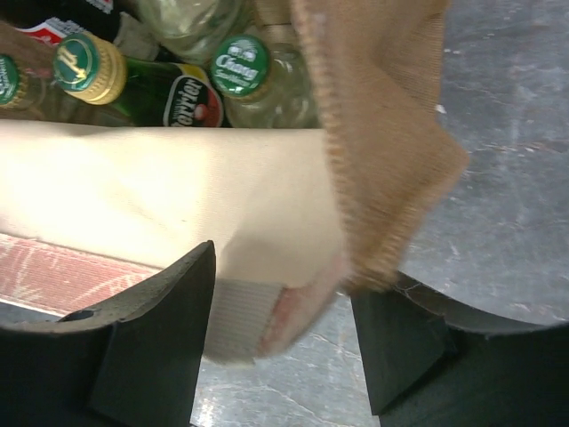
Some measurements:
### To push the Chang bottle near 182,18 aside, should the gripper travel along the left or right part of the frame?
left

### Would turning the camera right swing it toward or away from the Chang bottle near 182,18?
away from

